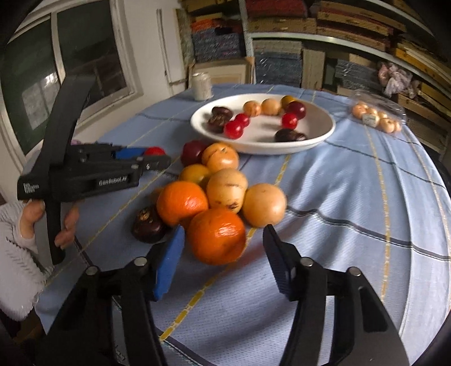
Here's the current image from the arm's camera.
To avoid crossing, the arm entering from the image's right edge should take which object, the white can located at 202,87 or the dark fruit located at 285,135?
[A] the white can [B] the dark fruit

B

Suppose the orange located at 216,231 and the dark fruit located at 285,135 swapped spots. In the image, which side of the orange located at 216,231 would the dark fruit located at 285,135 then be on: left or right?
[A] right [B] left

B

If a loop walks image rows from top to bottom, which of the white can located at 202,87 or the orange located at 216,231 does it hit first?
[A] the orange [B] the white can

B

